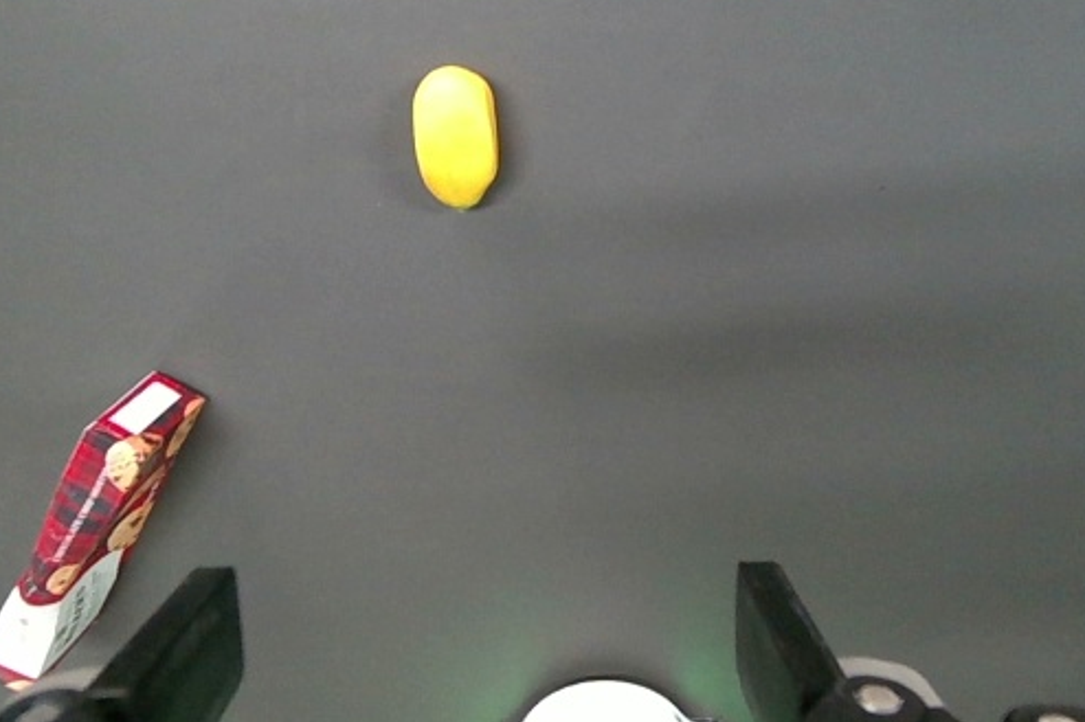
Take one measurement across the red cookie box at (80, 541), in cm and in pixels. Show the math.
True size: about 21.1 cm
Opposite edges: (7, 686), (166, 375)
Size in the image = sqrt((166 - 7)^2 + (686 - 375)^2) = 349 px
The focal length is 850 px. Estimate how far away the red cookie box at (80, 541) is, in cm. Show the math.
Depth = focal length * true size / size in the image = 850 * 21.1 / 349 = 51.4 cm
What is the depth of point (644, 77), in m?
0.463
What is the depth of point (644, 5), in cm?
45.0
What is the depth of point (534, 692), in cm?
62.2
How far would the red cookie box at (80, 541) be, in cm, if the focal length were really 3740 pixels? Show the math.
Depth = focal length * true size / size in the image = 3740 * 21.1 / 349 = 226.1 cm
